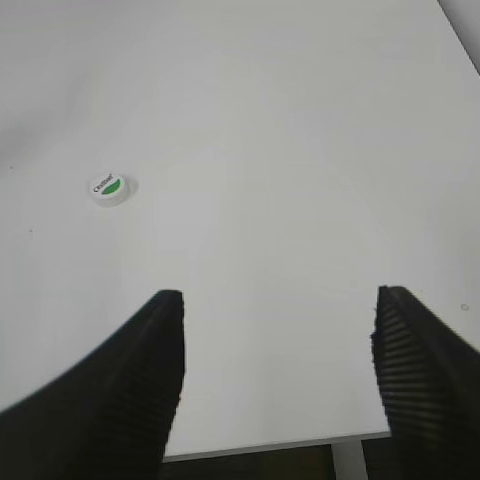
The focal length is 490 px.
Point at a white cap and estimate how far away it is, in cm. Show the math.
Position in the image: (108, 189)
Endpoints: (89, 190), (127, 190)
Span in the image = 127 - 89 = 38 px
True span ≈ 3.3 cm
Distance = focal length · true span / span in the image = 490 · 3.3 / 38 = 42.6 cm
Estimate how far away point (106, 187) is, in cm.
43.7
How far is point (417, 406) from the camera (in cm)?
9.2
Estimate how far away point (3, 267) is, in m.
0.388
